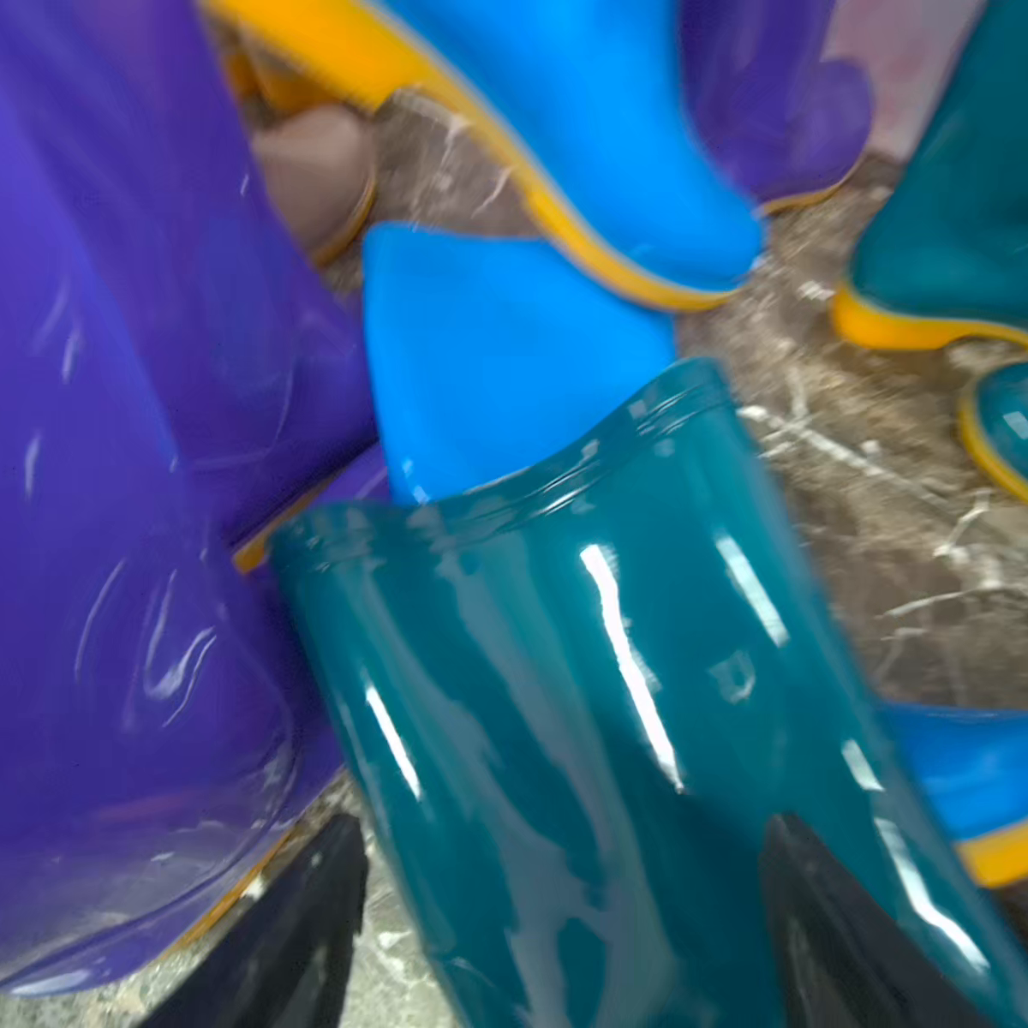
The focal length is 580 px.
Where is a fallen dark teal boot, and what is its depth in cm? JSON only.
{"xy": [589, 712], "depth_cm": 17.8}
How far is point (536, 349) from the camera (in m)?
0.28
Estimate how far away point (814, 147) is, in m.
0.39
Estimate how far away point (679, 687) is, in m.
0.18
